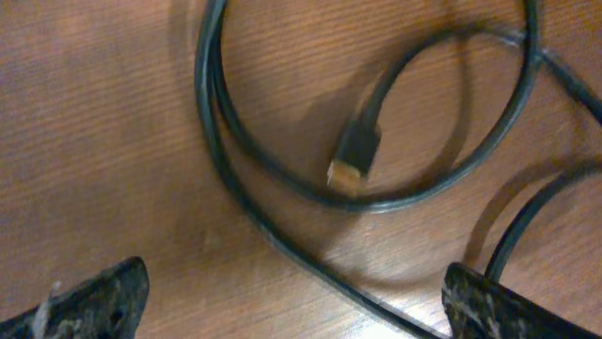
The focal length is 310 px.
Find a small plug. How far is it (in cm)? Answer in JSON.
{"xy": [352, 161], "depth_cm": 12.5}
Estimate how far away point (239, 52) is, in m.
0.124
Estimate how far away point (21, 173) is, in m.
0.107
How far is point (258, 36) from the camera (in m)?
0.125
